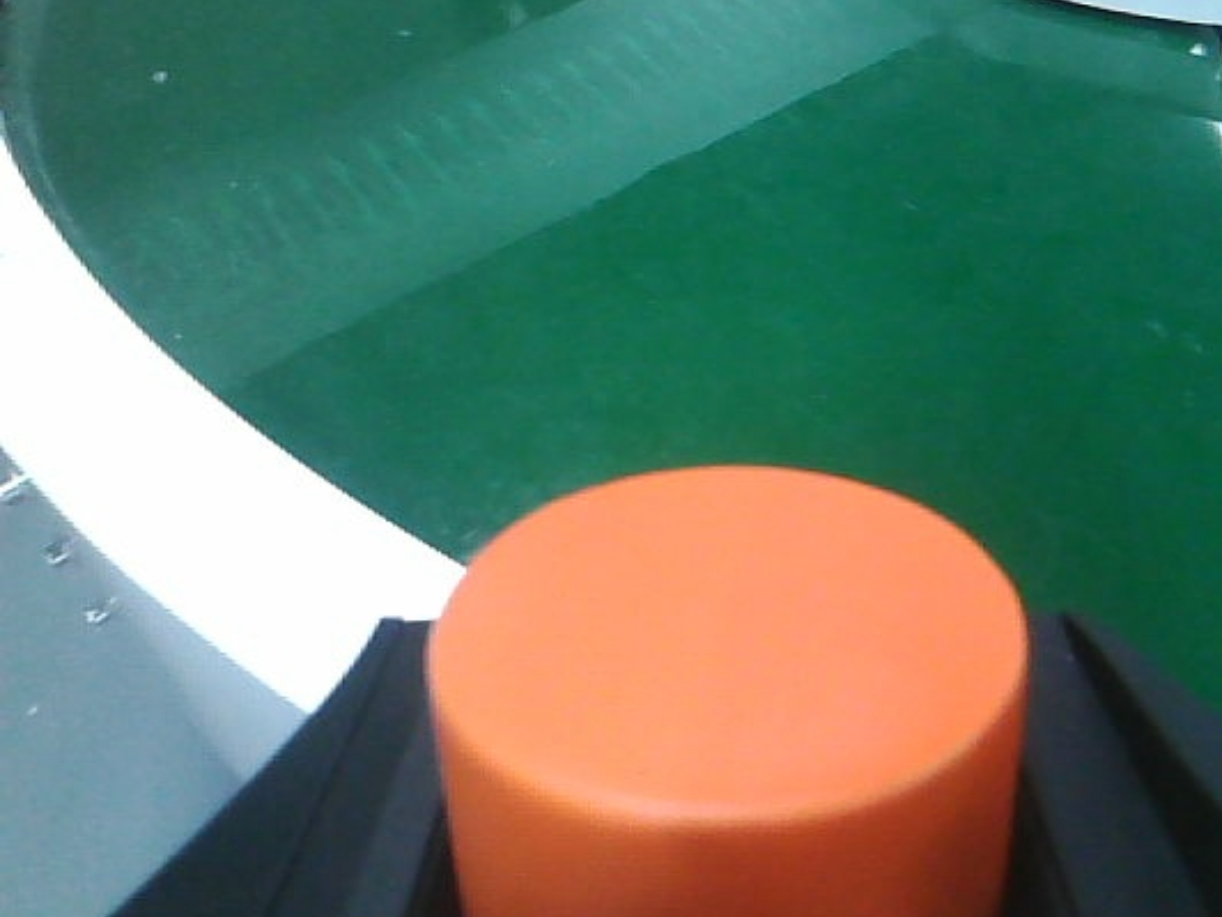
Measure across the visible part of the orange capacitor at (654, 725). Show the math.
Actual size ≈ 4.1 cm
Endpoints: (437, 725), (1021, 725)
Size in the image = 1021 - 437 = 584 px
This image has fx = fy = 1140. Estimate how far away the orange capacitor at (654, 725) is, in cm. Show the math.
Depth = focal length * actual size / size in the image = 1140 * 4.1 / 584 = 8.0 cm
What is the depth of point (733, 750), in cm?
7.3
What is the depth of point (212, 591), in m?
0.332
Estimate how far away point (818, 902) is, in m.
0.072
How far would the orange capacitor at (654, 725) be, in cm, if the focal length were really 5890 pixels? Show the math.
Depth = focal length * actual size / size in the image = 5890 * 4.1 / 584 = 41.4 cm
